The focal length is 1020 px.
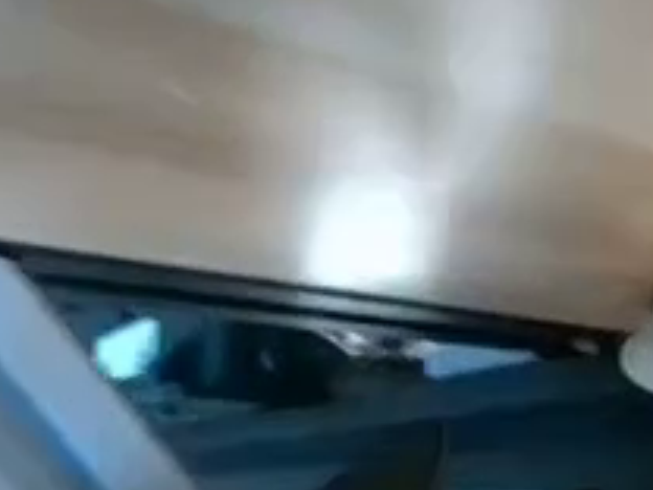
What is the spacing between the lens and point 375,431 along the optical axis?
17.6cm

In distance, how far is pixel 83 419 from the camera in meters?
0.112

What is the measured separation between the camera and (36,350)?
11.3 cm

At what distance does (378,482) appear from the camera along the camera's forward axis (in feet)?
0.285
